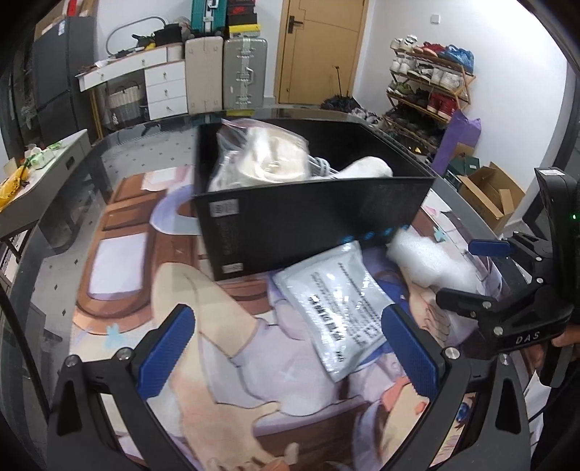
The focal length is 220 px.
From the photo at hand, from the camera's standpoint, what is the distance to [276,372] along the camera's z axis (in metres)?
0.114

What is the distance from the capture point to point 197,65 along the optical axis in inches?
48.12

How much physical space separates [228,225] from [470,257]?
26.2cm

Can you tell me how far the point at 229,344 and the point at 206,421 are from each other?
52 millimetres

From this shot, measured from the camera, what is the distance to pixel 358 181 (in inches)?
4.88

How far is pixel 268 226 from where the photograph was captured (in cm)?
12.8

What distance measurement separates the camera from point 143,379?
52 millimetres

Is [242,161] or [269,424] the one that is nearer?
[269,424]

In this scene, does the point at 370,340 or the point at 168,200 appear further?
the point at 168,200

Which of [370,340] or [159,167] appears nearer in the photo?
[370,340]

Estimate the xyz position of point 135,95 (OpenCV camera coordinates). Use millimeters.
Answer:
(-1282, -1214, 1222)

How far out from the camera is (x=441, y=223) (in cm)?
23.2

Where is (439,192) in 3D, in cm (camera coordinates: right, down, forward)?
(26.7, -8.5, 32.3)

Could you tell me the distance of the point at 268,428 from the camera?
90mm

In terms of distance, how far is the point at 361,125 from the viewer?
8.47 inches

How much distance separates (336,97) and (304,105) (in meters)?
0.367

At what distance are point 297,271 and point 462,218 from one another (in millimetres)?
310

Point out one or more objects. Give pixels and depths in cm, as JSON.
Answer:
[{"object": "black box", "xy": [308, 221], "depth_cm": 13.6}, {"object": "worktop", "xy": [120, 217], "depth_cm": 18.3}, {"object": "flat silver packet", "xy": [336, 304], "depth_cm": 14.2}]
